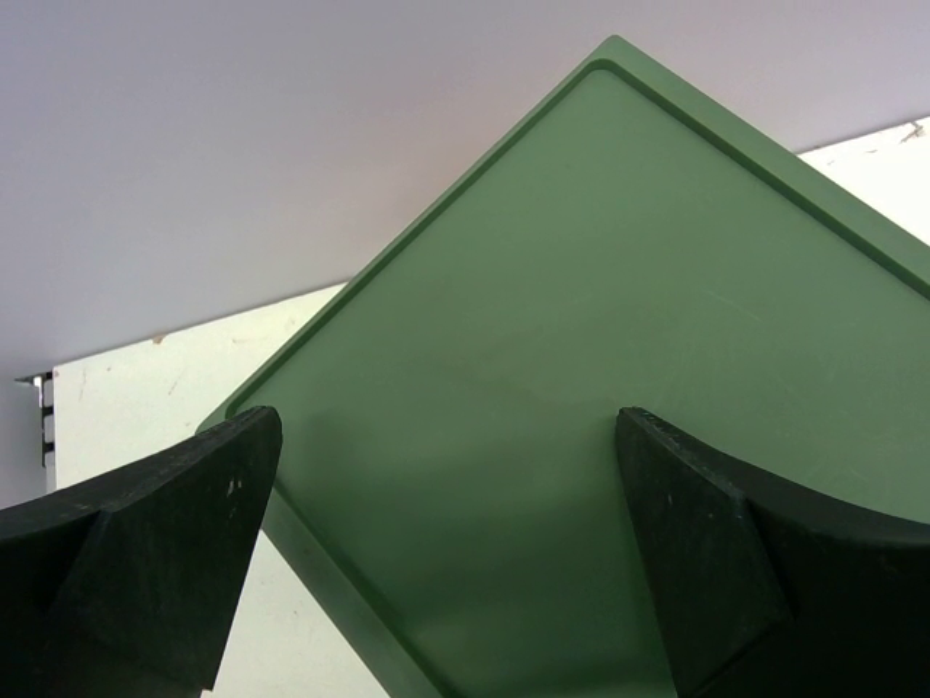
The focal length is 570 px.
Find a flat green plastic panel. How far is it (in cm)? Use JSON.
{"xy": [581, 365], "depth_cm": 15.4}
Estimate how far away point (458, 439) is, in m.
0.155
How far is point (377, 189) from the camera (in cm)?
31.8
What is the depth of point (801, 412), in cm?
14.0
